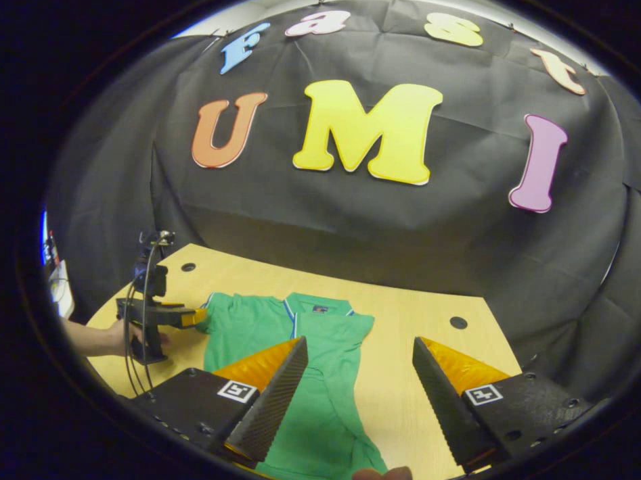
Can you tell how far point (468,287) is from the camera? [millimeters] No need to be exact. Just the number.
558
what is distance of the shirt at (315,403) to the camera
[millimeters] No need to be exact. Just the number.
265
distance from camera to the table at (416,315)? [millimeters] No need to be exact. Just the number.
509
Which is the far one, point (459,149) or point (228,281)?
point (228,281)
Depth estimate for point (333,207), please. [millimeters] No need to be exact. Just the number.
555
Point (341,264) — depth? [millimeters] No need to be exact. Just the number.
644
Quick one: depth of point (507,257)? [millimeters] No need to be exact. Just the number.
452
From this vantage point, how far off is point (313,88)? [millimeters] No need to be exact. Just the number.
450
